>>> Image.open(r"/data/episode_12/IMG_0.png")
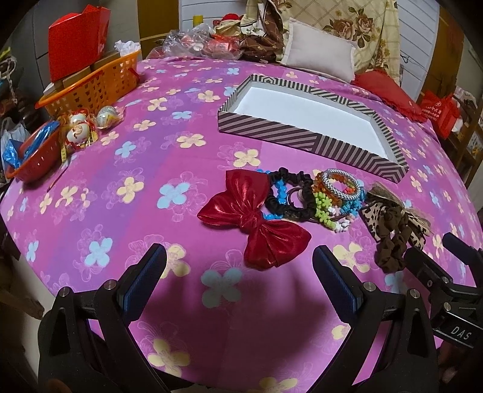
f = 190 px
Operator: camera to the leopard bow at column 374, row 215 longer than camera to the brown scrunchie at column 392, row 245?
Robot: Yes
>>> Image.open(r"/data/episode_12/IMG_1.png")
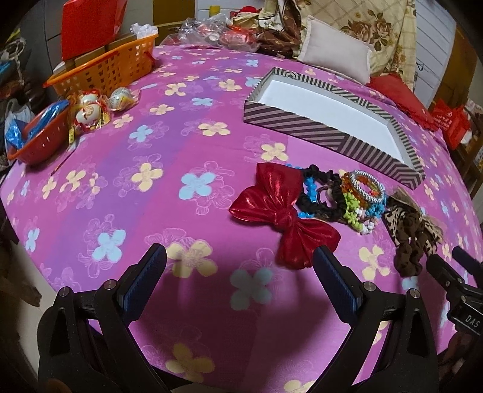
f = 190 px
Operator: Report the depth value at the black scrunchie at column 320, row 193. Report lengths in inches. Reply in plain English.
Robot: Close to 7.7 inches.
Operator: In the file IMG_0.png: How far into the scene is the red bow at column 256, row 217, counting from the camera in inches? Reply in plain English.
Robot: Maybe 6.6 inches.
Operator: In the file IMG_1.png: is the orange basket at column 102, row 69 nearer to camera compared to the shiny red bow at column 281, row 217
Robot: No
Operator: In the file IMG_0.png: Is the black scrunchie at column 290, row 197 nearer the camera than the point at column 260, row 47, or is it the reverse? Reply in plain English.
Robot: The black scrunchie at column 290, row 197 is nearer.
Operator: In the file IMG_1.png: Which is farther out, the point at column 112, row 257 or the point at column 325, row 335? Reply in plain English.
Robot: My answer is the point at column 112, row 257.
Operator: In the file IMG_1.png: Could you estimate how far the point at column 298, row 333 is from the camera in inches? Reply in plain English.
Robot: Roughly 4.5 inches from the viewpoint.
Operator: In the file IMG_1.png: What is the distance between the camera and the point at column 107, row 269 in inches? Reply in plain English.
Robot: It's 5.1 inches away.
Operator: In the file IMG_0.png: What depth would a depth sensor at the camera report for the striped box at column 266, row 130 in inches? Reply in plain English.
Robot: Its depth is about 9.9 inches.
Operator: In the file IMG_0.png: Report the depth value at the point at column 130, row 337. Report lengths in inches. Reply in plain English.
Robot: Estimated at 1.7 inches.
